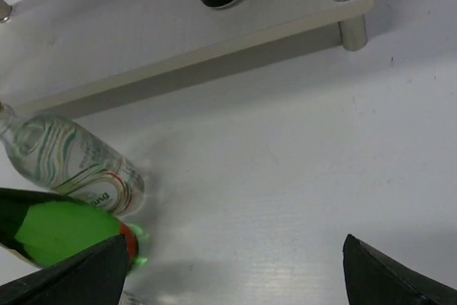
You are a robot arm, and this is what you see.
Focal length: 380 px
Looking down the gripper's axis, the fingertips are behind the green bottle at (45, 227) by 83 mm.
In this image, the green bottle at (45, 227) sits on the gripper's left.
